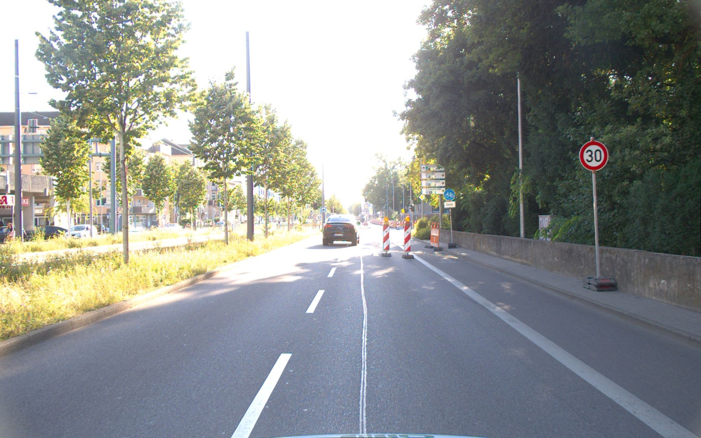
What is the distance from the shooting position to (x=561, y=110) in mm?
17010

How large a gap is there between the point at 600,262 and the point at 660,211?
1.65 meters

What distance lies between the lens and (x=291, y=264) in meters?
20.1

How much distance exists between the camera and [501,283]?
570 inches

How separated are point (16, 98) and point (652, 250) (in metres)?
28.6

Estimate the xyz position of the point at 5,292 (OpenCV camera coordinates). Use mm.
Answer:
(-6228, 1298, 10455)

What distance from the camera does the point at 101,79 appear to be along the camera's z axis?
14.0 meters

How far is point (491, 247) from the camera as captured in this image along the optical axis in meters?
23.5

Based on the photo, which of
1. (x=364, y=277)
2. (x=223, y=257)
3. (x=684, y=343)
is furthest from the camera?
(x=223, y=257)

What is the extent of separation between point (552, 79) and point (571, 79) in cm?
110

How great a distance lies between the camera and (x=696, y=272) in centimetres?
914

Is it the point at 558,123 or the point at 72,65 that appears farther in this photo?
the point at 558,123

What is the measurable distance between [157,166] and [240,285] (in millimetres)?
42486

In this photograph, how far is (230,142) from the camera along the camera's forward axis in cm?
2245

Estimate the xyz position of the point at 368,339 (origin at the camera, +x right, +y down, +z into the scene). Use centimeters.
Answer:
(17, 154, 766)

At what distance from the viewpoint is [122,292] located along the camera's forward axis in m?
10.5

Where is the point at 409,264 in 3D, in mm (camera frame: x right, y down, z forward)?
(1876, 1653, 20997)

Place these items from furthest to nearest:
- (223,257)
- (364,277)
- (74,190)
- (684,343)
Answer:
(74,190) > (223,257) > (364,277) > (684,343)

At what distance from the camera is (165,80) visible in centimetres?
1260

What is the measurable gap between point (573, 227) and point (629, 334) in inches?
269

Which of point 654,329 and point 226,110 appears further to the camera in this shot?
point 226,110

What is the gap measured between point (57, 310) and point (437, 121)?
815 inches

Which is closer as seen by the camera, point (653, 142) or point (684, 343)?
point (684, 343)
